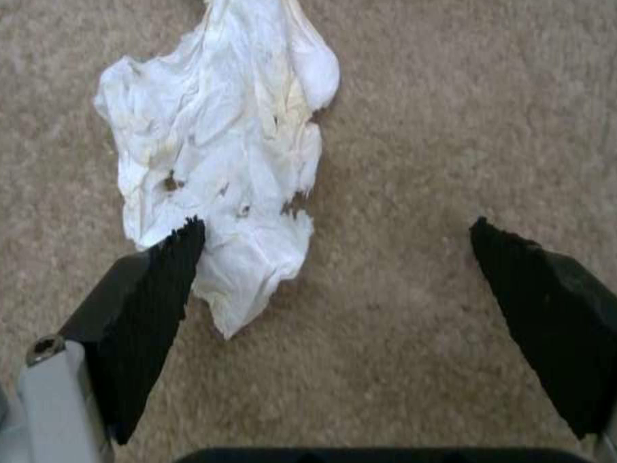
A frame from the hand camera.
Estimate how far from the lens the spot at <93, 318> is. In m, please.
0.072 meters.
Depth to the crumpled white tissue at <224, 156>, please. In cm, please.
12.5 centimeters.
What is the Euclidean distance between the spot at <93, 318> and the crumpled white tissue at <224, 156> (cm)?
6.6 centimeters.
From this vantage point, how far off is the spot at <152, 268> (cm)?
8.8 centimeters.
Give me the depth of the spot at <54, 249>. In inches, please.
5.1 inches.
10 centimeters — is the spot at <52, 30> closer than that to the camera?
No.
